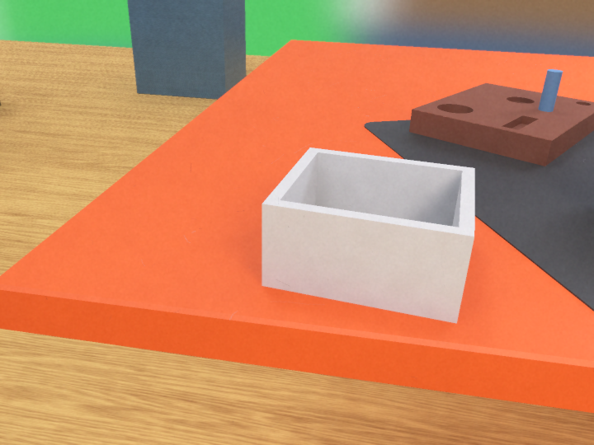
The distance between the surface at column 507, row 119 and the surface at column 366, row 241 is 11.7 in.
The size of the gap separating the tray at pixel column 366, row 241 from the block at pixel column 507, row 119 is 6.5 in.
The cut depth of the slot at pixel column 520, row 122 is 0.3 in.
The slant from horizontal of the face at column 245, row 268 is 0°.
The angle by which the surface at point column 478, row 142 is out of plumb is 0°.
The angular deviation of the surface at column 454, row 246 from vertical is 0°.
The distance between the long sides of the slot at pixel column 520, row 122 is 0.6 in.
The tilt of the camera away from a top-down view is 63°.
